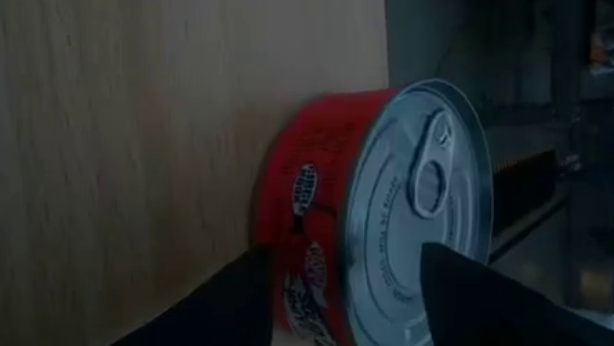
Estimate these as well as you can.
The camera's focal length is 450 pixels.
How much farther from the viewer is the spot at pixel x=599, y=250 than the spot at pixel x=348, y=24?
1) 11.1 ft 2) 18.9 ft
1) 11.1 ft
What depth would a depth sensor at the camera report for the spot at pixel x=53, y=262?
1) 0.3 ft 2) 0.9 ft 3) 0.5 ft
1) 0.3 ft
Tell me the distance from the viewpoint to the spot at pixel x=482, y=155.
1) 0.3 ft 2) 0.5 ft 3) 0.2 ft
2) 0.5 ft
